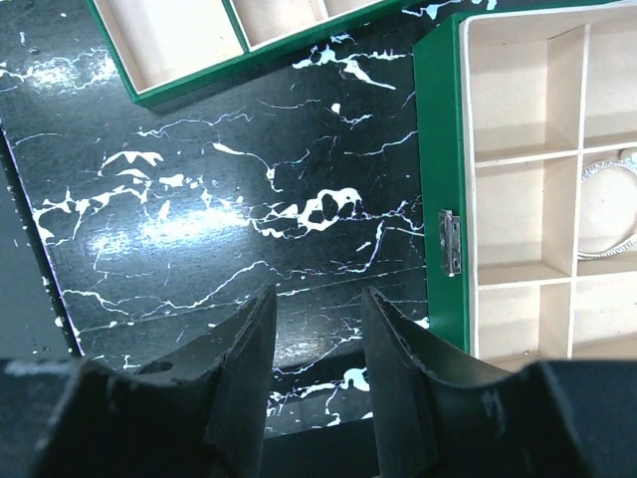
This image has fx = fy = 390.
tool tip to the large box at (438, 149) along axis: 10.4 centimetres.
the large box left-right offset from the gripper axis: 6.9 centimetres right.
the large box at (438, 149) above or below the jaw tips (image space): Above.
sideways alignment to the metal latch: 7.1 centimetres right.
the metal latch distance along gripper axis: 5.4 centimetres.
